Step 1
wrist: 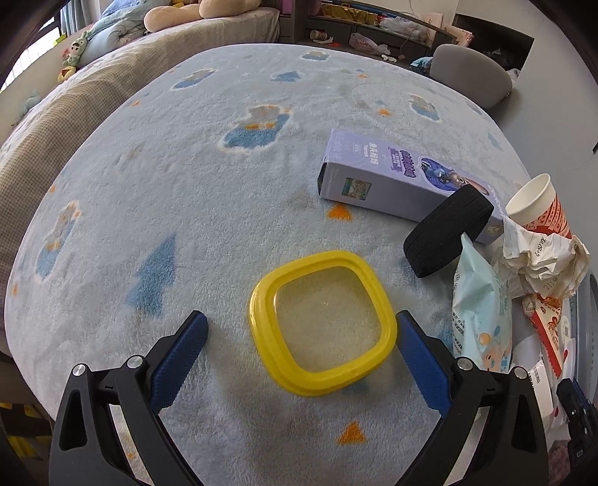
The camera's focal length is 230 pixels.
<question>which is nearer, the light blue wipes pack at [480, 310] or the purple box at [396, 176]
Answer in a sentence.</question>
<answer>Of the light blue wipes pack at [480, 310] and the purple box at [396, 176], the camera is closer to the light blue wipes pack.</answer>
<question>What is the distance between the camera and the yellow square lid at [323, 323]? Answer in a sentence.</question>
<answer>The estimated depth of the yellow square lid at [323, 323] from the camera is 114 millimetres.</answer>
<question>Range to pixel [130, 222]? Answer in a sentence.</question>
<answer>Seen from the camera, pixel [130, 222] lies at a depth of 132 millimetres.</answer>
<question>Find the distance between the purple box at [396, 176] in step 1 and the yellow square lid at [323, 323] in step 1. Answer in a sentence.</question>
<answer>The distance of the purple box at [396, 176] in step 1 from the yellow square lid at [323, 323] in step 1 is about 94 millimetres.</answer>
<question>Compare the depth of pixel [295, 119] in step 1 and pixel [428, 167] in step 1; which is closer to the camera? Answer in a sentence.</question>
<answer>Weighing pixel [295, 119] in step 1 against pixel [428, 167] in step 1 for camera distance, the nearer is pixel [428, 167] in step 1.</answer>
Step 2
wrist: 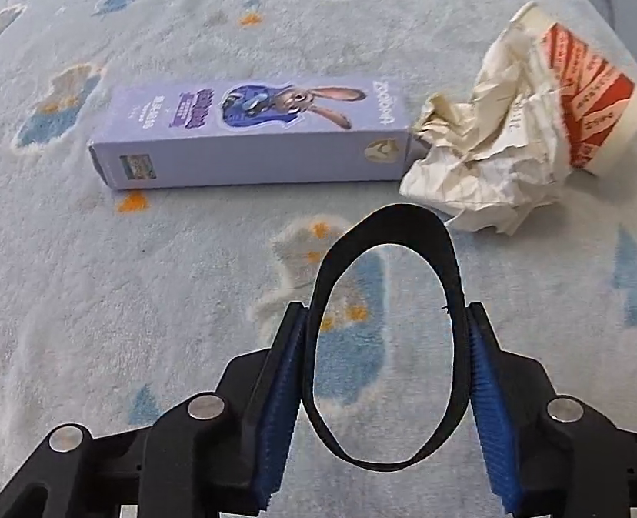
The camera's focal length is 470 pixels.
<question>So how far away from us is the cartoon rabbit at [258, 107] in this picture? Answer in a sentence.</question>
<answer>From the lens, the cartoon rabbit at [258, 107] is about 208 millimetres away.</answer>
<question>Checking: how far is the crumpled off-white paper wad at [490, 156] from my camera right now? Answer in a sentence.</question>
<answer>In camera coordinates, the crumpled off-white paper wad at [490, 156] has a depth of 186 millimetres.</answer>
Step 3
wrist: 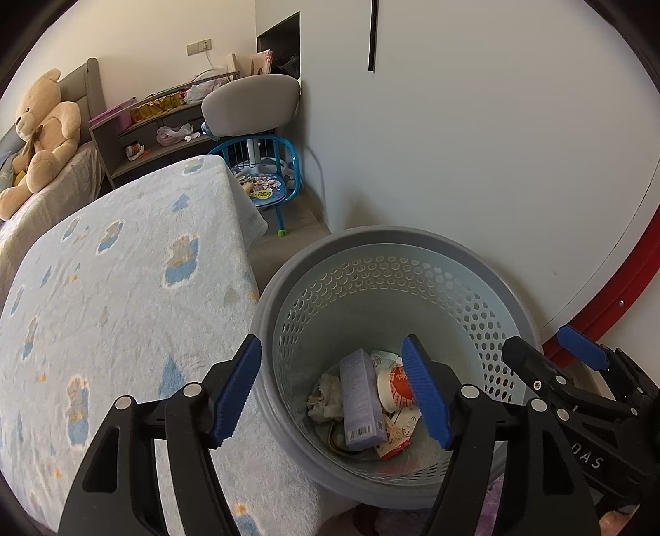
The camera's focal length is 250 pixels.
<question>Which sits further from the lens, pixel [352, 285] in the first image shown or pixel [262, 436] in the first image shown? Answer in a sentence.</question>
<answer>Checking pixel [262, 436] in the first image shown against pixel [352, 285] in the first image shown, the farther from the camera turns out to be pixel [352, 285] in the first image shown.</answer>
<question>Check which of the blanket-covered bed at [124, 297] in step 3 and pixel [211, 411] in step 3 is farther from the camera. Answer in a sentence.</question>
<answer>Of the blanket-covered bed at [124, 297] in step 3 and pixel [211, 411] in step 3, the one with the larger depth is the blanket-covered bed at [124, 297] in step 3.</answer>
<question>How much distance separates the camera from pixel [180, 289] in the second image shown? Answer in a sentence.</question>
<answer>Seen from the camera, pixel [180, 289] in the second image shown lies at a depth of 195 millimetres.</answer>
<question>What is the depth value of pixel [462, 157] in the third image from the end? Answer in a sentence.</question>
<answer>Measured from the camera, pixel [462, 157] in the third image from the end is 198 millimetres away.</answer>
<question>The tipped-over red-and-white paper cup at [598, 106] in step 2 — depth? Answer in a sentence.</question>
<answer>Relative to the camera, the tipped-over red-and-white paper cup at [598, 106] in step 2 sits at a depth of 183 millimetres.</answer>
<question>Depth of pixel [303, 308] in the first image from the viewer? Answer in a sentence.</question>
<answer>Pixel [303, 308] in the first image sits 117 millimetres from the camera.</answer>
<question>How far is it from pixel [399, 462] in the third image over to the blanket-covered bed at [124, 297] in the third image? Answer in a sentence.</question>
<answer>Between pixel [399, 462] in the third image and the blanket-covered bed at [124, 297] in the third image, the distance is 433 millimetres.</answer>
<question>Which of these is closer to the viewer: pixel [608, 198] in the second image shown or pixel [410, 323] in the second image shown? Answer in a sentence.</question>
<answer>Of pixel [608, 198] in the second image shown and pixel [410, 323] in the second image shown, the lower depth value goes to pixel [410, 323] in the second image shown.</answer>
